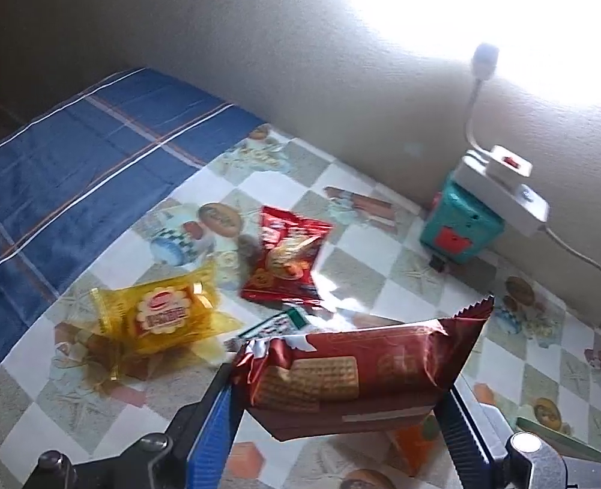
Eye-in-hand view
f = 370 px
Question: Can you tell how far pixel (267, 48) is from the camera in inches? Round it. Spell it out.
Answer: Eighteen inches.

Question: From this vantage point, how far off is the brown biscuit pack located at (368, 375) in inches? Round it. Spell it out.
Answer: Four inches.

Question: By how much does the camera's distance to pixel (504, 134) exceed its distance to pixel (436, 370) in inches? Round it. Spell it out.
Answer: Twelve inches.

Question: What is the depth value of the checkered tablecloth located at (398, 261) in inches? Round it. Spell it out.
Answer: Sixteen inches.

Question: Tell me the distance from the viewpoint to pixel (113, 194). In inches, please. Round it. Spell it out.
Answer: Fifteen inches.

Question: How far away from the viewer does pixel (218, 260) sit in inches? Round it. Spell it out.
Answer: Fourteen inches.

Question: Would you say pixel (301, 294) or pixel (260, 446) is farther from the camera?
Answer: Pixel (301, 294).

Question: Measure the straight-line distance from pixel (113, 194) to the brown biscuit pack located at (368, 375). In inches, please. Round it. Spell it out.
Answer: Fifteen inches.

